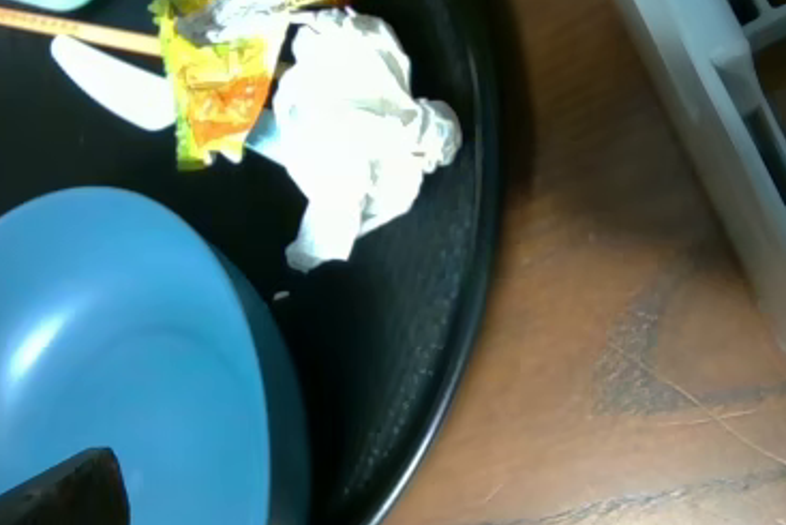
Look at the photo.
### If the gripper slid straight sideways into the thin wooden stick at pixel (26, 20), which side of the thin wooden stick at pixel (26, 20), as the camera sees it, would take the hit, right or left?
Right

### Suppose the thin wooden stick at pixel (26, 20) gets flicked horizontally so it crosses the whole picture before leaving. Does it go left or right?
Right

